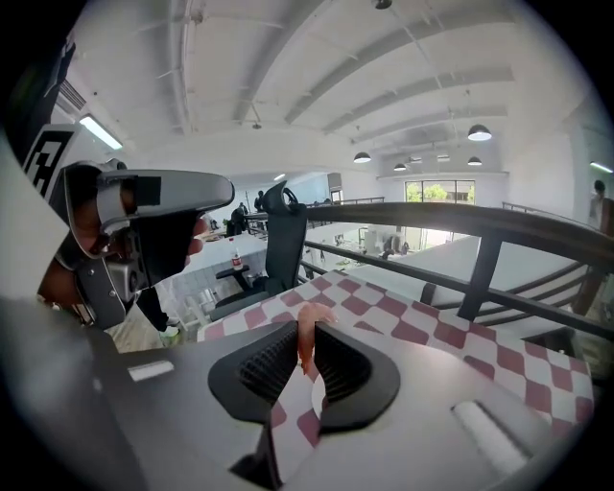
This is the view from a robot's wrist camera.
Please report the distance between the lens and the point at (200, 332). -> It's roughly 35.3cm from the lens.
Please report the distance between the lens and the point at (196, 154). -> It's roughly 276.3cm from the lens.
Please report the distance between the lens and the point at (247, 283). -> It's roughly 104.4cm from the lens.
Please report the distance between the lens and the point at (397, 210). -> It's roughly 41.1cm from the lens.
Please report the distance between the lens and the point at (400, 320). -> It's roughly 32.2cm from the lens.
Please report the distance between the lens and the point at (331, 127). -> It's roughly 387.3cm from the lens.
